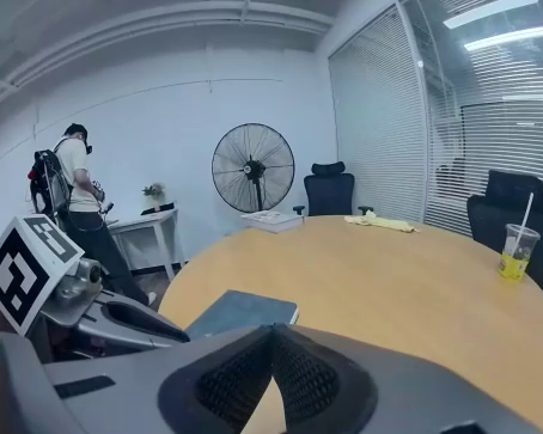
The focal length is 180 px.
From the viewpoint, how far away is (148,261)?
1.964 meters

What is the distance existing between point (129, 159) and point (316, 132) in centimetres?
217.2

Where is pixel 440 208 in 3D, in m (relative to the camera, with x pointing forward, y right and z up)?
(0.957, 1.149, 0.082)

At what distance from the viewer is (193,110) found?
1.773 metres

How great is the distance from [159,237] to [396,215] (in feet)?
6.667

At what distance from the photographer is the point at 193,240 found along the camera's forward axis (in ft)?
6.694

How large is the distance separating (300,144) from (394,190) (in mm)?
1203

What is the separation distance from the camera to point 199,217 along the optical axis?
2.008 metres

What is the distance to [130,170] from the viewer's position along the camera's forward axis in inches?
67.06

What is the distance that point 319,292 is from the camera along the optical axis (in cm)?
31.9

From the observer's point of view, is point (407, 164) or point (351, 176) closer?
point (407, 164)

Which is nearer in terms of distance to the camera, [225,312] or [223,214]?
[225,312]

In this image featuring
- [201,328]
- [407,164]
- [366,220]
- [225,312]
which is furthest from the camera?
[407,164]

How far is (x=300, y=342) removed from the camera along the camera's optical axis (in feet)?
0.256

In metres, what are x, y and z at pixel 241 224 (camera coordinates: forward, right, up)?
(2.138, -0.365, -0.083)

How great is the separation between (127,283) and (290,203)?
1.839m

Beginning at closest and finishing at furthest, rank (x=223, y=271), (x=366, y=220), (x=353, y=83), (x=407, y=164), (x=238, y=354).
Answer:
(x=238, y=354) → (x=223, y=271) → (x=366, y=220) → (x=407, y=164) → (x=353, y=83)

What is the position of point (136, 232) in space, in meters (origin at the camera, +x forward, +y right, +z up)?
(1.880, -1.615, -0.159)

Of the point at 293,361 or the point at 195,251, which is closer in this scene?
the point at 293,361

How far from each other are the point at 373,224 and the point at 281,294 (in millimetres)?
568

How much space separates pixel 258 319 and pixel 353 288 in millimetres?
195

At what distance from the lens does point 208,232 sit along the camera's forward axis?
2.069 metres

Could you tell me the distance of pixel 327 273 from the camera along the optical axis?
1.263ft
